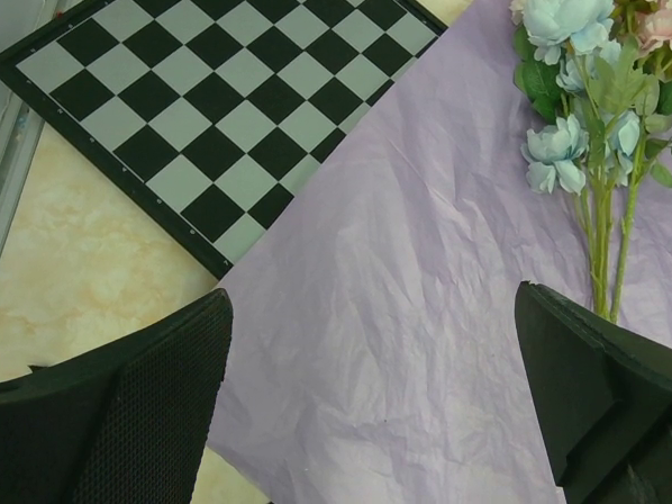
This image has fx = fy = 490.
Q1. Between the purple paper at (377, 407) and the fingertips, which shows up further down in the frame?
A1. The purple paper at (377, 407).

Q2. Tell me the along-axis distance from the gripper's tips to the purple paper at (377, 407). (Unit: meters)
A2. Roughly 0.052 meters.

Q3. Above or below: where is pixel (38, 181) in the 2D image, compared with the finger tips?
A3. Above.

